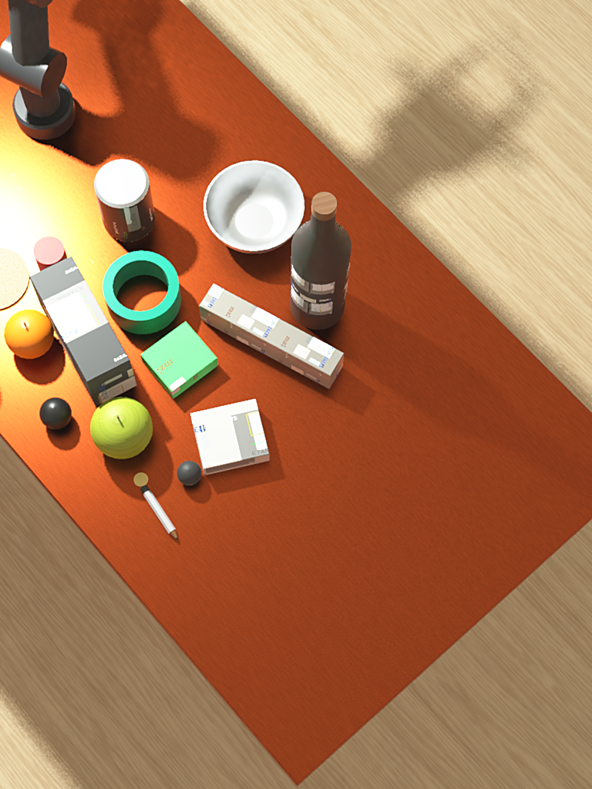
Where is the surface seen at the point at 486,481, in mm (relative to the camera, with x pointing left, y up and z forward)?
(-253, -116, 1868)

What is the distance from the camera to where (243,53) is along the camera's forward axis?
3.001 metres

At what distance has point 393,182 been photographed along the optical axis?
2901 millimetres

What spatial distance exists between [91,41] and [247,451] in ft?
2.267

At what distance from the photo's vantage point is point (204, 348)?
1898mm

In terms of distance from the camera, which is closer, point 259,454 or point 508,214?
point 259,454

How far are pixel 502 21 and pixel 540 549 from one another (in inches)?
61.89

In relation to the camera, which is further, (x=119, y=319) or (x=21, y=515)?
(x=21, y=515)

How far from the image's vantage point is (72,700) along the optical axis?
2.535 meters

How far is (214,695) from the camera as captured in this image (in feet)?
8.337

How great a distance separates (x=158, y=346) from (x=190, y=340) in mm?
44

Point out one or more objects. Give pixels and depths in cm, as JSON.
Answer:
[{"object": "bottle", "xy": [320, 266], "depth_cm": 175.8}, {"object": "bowl", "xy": [253, 206], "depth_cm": 199.8}]

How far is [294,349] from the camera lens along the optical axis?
1.874 metres

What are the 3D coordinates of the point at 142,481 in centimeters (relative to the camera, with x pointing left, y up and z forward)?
(20.2, -11.5, 186.1)

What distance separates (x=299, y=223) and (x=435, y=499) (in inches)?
16.66

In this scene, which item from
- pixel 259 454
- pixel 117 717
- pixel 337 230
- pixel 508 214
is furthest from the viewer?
pixel 508 214

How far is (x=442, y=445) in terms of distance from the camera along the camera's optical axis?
6.184ft

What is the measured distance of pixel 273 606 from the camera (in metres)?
1.808
